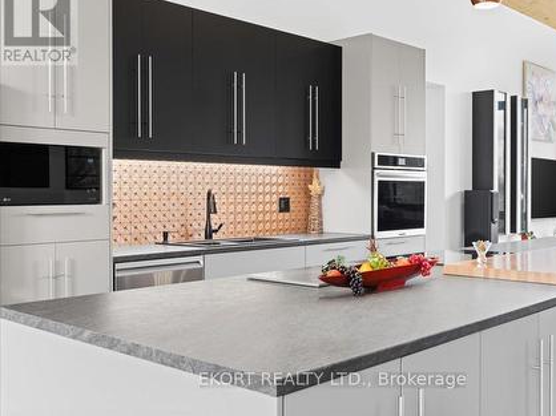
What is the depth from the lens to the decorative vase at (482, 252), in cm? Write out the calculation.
Edges: (482, 240), (482, 265)
Real size across the view: about 10.6 cm
Size in the image = 265 - 240 = 25 px
Focal length: about 640 px
Distance from the camera = focal length * real size / size in the image = 640 * 10.6 / 25 = 271.4 cm
